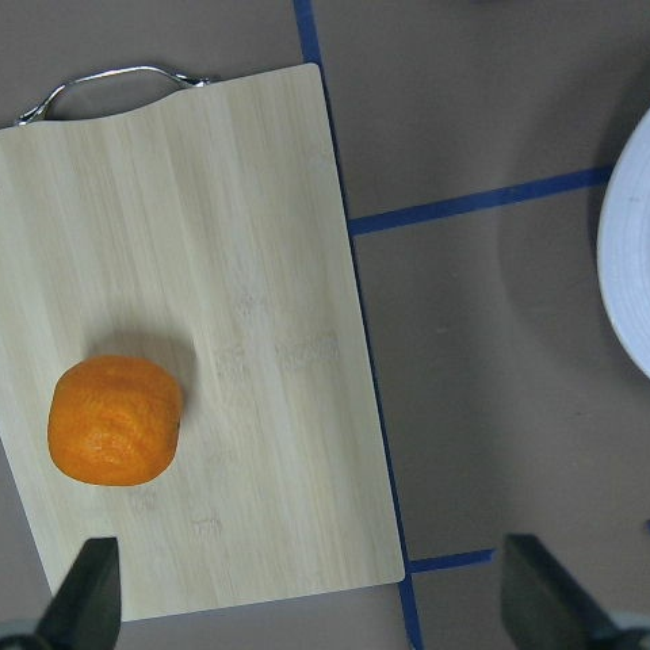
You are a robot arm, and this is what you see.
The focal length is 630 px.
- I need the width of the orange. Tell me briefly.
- The orange: about 7.0 cm.
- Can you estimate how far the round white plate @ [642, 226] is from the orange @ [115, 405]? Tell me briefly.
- Straight line: 29.9 cm.
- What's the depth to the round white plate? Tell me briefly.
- 34.0 cm from the camera.
